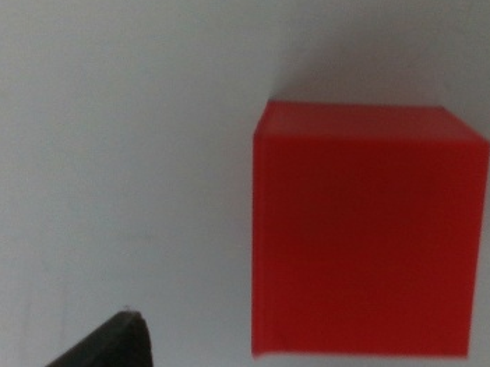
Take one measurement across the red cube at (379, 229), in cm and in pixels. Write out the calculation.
Actual size ≈ 5.0 cm
Edge pixels: (253, 228), (481, 230)
Size in the image = √((481 − 253)² + (230 − 228)²) = 228 px
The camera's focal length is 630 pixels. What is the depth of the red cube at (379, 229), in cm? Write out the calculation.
Depth = focal length × actual size ÷ size in the image = 630 × 5.0 ÷ 228 = 13.8 cm
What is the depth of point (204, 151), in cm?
17.6
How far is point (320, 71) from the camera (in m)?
0.170
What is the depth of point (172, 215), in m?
0.181
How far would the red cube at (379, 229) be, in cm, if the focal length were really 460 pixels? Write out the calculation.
Depth = focal length × actual size ÷ size in the image = 460 × 5.0 ÷ 228 = 10.1 cm
